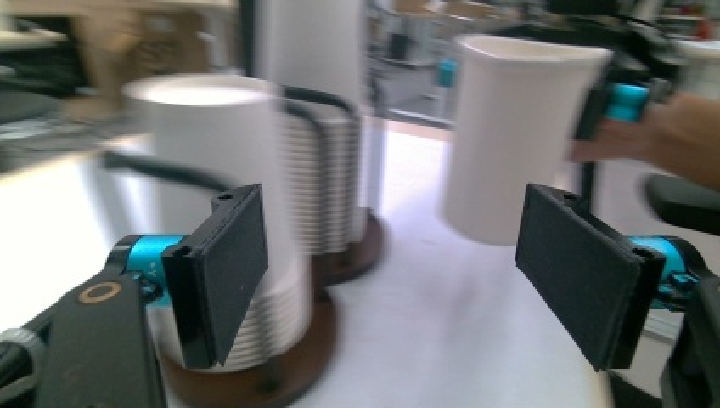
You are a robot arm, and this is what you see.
| the held cup located at (513,145) depth (from camera) | 16.5 cm |
| viewer distance to the spot at pixel (233,361) | 18.1 cm |
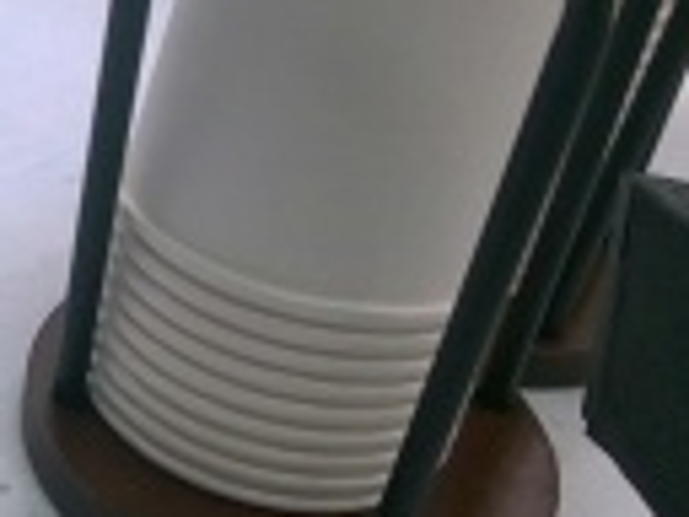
| the spot at pixel (341,503) depth (from camera) | 21.3 cm |
| viewer distance to the spot at pixel (250,40) | 18.0 cm |
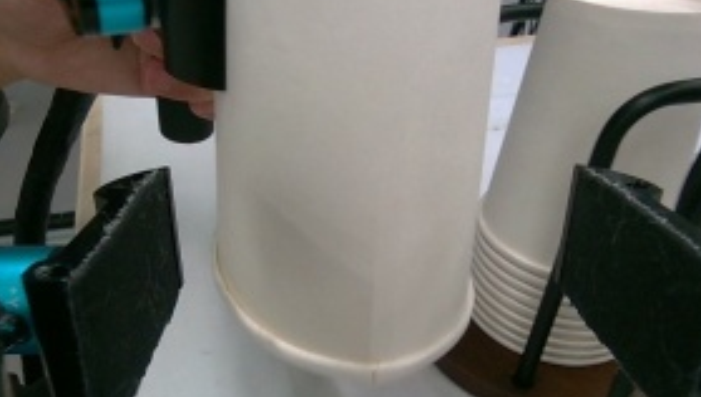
| the white paper cup located at (347,144) depth (from camera) | 10.0 cm |
| viewer distance to the spot at pixel (114,167) | 37.5 cm |
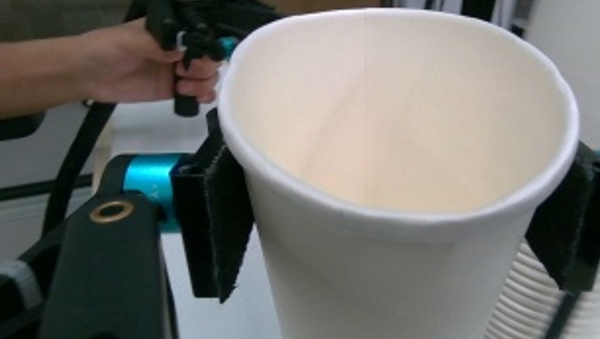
| the spot at pixel (36,24) depth (from camera) | 171.1 cm |
| viewer distance to the spot at pixel (112,55) | 36.0 cm |
